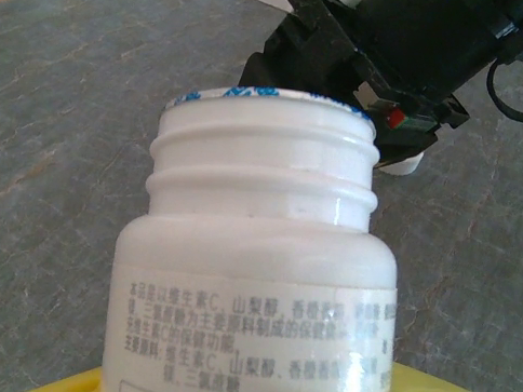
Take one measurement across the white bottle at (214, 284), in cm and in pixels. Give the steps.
True size ~ 4.4 cm
Edge pixels: (111, 277), (396, 297)
Size in pixels = sqrt((396 - 111)**2 + (297 - 277)**2) = 286 px
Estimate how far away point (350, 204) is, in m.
0.064
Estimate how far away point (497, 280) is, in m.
0.276
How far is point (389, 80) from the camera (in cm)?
16.3
